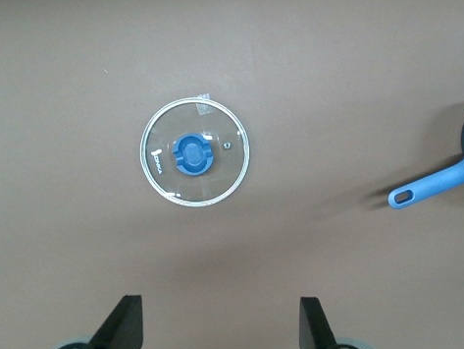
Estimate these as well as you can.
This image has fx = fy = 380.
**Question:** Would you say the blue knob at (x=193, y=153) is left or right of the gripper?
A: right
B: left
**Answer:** B: left

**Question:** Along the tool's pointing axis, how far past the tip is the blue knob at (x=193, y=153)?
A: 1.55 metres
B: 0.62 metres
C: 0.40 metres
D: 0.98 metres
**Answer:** C: 0.40 metres

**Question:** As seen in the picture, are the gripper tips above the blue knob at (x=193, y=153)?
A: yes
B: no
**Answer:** B: no

